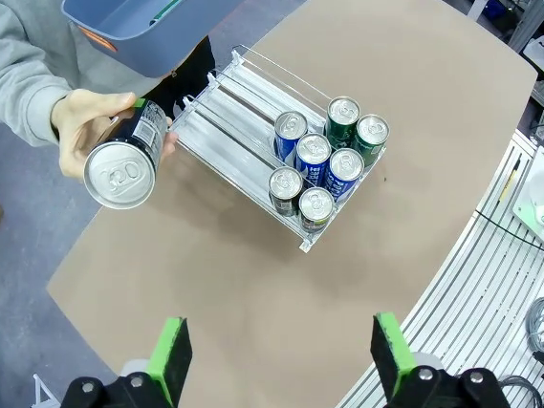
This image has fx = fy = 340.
Can you tell whether the dark can at [342, 112] is broader than 6 centimeters?
A. No B. Yes
A
How far do you reckon the dark can at [342, 112] is from the blue can at [347, 164]?
A. 1.9 centimeters B. 8.9 centimeters C. 4.1 centimeters D. 0.9 centimeters
B
